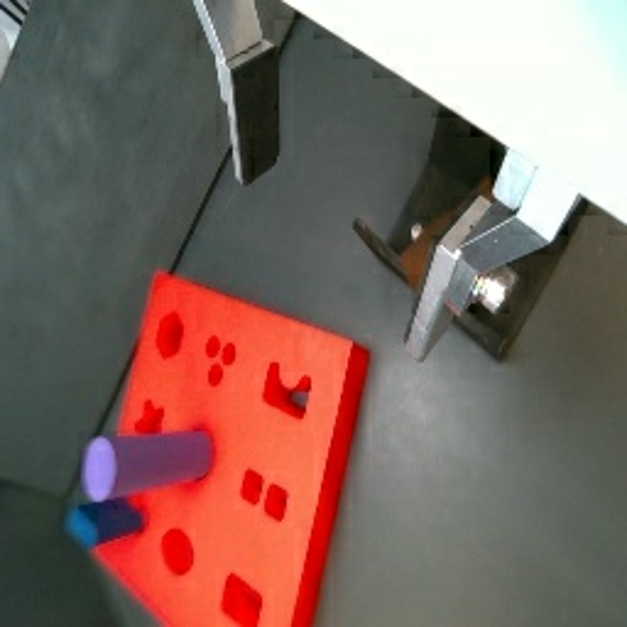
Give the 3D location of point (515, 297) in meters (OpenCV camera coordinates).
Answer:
(0.159, -0.011, 0.290)

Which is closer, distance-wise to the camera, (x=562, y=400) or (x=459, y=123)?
(x=562, y=400)

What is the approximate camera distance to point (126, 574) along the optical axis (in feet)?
1.227

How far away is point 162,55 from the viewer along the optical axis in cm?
39.9

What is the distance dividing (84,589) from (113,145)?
1.237 feet

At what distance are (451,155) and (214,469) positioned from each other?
0.942 feet

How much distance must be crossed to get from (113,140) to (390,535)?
0.402 m

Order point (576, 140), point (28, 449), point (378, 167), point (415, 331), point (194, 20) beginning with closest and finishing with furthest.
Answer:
1. point (576, 140)
2. point (415, 331)
3. point (378, 167)
4. point (194, 20)
5. point (28, 449)

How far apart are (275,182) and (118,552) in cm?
32.8

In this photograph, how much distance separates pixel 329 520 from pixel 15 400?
1.271ft

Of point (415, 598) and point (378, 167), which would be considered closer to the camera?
point (415, 598)

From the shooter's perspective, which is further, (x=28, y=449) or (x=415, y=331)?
(x=28, y=449)

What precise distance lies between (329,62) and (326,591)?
0.387 meters

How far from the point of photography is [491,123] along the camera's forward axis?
0.072m

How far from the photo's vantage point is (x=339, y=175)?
37.9cm

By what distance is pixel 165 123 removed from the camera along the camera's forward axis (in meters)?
0.416

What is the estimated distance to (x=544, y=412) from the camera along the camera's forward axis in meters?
0.279

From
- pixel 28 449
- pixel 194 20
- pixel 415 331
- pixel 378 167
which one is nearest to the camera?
pixel 415 331

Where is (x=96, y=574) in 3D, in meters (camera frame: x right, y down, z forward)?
(-0.250, 0.232, 0.453)

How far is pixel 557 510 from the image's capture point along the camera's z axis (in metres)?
0.268

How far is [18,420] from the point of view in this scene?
45.6 centimetres

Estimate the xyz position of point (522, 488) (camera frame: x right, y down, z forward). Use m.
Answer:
(0.159, 0.095, 0.279)

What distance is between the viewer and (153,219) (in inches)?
17.23
